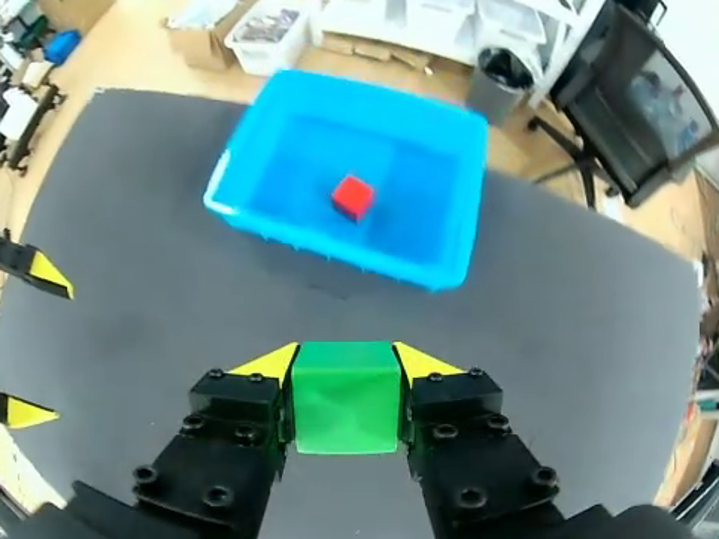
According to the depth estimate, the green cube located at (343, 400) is 8.8 centimetres from the camera.
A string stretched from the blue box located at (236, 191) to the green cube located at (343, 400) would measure 24.9 centimetres.
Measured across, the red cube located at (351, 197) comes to 3.5 centimetres.
